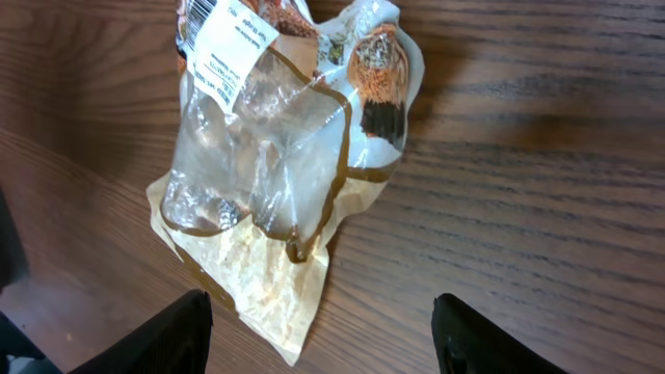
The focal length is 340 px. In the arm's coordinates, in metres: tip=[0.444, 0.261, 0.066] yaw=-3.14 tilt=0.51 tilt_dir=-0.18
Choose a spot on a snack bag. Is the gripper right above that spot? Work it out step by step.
Snack bag: pixel (298, 87)
Where the gripper would land: (406, 216)
Error right in the picture ≈ -0.039 m
Error up in the picture ≈ 0.057 m
Picture right, in the arm's axes = (cos(yaw), sin(yaw)) = (cos(-3.14), sin(-3.14)) = (-1.000, -0.002)
Picture up, in the arm's axes = (-sin(yaw), cos(yaw)) = (0.002, -1.000)
Move = error right * picture right + error up * picture up = -0.039 * (-1.000, -0.002) + 0.057 * (0.002, -1.000) = (0.039, -0.057) m
New position = tip + move = (0.444, 0.261) + (0.039, -0.057) = (0.483, 0.204) m
Length of the move = sqrt(0.039^2 + (-0.057)^2) = 0.069 m
Lined up (within 0.02 m)? 0.069 >= 0.02, so no
